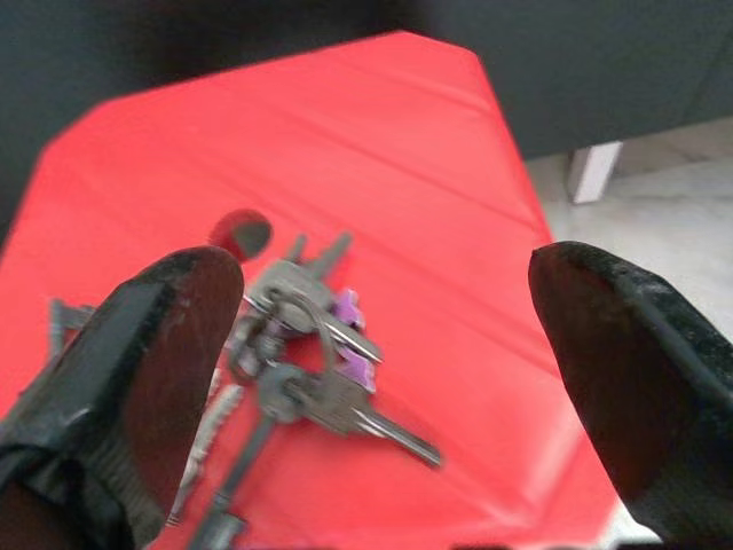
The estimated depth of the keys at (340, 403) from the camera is 14.0 cm.
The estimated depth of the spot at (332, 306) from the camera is 16.5 cm.
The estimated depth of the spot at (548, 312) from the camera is 9.4 cm.
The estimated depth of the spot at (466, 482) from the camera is 13.5 cm.
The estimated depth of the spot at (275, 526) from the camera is 13.5 cm.
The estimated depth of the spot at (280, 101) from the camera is 25.5 cm.
